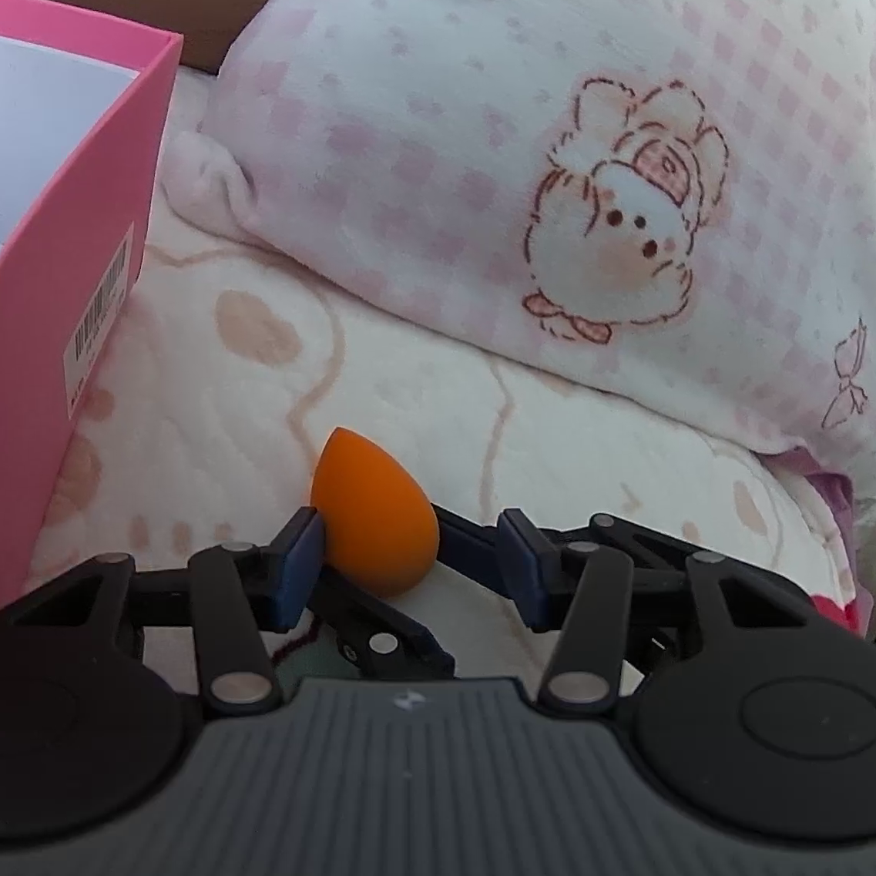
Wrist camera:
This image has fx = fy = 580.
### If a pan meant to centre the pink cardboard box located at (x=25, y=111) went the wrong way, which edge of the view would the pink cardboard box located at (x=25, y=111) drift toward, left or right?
left

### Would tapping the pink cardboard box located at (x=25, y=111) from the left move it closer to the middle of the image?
yes

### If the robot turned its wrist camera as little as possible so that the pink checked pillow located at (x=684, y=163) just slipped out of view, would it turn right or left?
left

